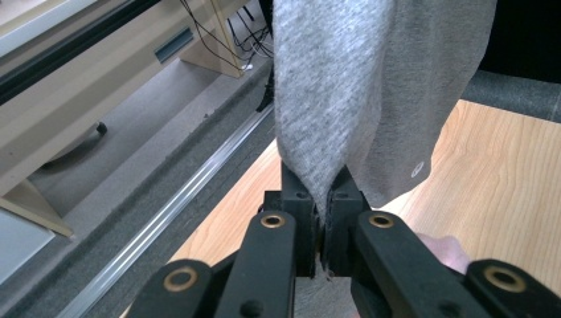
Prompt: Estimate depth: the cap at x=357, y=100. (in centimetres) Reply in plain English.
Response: Its depth is about 8.4 centimeters.

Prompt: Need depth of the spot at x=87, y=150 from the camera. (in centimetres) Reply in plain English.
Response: Close to 155.6 centimeters.

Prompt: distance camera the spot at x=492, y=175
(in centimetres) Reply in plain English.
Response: Its depth is about 39.5 centimeters.

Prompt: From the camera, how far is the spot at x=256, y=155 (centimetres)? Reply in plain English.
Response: It's 129.7 centimeters away.

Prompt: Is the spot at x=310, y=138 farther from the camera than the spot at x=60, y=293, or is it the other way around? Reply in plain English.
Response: The spot at x=60, y=293 is more distant.

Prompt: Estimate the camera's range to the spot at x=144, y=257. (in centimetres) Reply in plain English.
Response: 110.9 centimeters from the camera.

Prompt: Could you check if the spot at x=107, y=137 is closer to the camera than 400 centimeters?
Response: Yes

